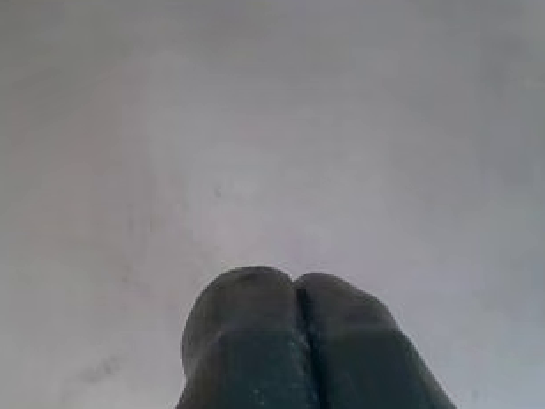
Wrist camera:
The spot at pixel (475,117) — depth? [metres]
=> Approximately 0.632 metres.
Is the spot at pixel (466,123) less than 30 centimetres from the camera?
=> no
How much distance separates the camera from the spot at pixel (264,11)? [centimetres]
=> It's about 63.8 centimetres away.
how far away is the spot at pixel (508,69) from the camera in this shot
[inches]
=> About 24.9 inches.
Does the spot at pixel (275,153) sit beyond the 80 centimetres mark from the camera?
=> no
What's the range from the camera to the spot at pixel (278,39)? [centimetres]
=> About 63.7 centimetres from the camera.
